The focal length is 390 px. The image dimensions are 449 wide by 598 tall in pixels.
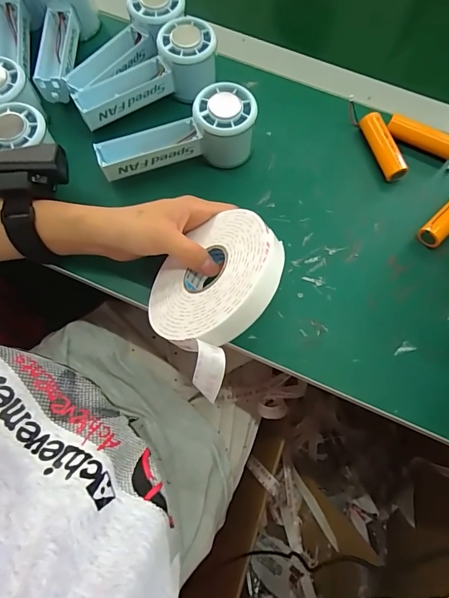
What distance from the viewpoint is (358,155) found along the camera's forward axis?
39.3cm

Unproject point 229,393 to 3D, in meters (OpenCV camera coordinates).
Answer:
(0.007, 0.116, 0.487)

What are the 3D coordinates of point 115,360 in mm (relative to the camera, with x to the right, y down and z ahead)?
(-133, 74, 482)

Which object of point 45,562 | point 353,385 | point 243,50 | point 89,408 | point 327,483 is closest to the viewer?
point 45,562

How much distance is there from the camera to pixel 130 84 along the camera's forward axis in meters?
0.375

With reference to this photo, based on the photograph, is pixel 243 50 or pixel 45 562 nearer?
pixel 45 562

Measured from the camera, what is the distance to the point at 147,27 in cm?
37.5

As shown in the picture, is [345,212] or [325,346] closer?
[325,346]

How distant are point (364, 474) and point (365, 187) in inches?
28.86

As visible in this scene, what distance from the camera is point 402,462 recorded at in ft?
2.769

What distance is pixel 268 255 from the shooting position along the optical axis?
0.839 feet

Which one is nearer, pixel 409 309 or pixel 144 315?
pixel 409 309

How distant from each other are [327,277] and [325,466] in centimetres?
64.9

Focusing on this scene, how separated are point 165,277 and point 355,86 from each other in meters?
0.315

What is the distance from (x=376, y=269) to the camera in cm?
35.8

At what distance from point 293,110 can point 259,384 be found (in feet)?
1.233

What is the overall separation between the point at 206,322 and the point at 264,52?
1.203 ft

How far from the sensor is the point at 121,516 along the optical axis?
0.239 m

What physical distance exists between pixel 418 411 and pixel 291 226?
19.7 centimetres

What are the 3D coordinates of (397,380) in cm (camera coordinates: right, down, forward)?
(14.9, 6.9, 32.9)

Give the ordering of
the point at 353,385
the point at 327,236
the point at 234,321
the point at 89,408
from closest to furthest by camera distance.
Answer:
the point at 234,321, the point at 89,408, the point at 353,385, the point at 327,236

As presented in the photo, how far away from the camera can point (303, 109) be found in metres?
0.406

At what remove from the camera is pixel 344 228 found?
370 millimetres
